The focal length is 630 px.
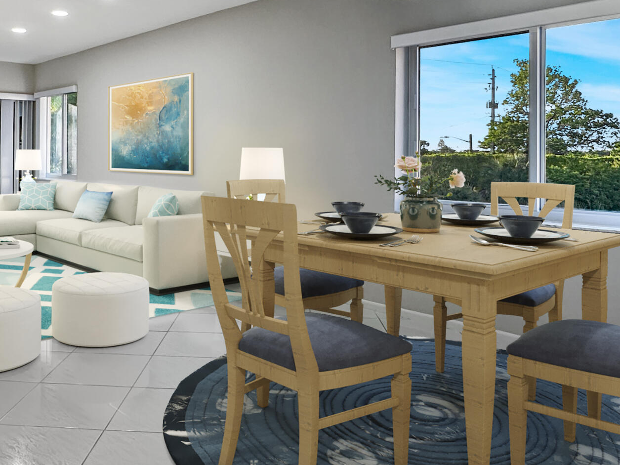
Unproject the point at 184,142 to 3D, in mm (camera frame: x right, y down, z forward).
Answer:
(-1271, -913, 6017)

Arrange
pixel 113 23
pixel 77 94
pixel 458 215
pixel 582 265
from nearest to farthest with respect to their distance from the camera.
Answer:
pixel 582 265
pixel 458 215
pixel 113 23
pixel 77 94

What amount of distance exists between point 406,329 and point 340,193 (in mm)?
1092

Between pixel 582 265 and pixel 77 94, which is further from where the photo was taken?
pixel 77 94

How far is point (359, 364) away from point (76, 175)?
6.47 m

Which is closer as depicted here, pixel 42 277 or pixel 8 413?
pixel 8 413

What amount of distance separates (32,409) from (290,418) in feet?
3.58

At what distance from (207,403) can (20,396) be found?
0.86 m

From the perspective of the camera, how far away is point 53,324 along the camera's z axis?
11.5 feet

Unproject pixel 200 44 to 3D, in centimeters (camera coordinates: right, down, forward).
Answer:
(-107, -181, 574)

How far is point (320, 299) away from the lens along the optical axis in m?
3.02

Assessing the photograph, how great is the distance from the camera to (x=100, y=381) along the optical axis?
2996mm

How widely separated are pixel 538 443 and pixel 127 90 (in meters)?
5.46

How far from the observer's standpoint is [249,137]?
5.40m

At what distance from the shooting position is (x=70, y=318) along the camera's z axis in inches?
135

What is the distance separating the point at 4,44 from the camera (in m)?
6.85

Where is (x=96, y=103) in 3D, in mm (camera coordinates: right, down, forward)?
(-2601, -1571, 7132)

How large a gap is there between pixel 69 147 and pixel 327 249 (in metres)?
6.42

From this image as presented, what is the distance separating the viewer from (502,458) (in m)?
2.47

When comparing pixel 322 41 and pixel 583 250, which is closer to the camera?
pixel 583 250

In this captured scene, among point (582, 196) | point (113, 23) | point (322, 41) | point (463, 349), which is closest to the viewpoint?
point (463, 349)

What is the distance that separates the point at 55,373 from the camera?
3068 millimetres

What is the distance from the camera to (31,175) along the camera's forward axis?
27.9 feet
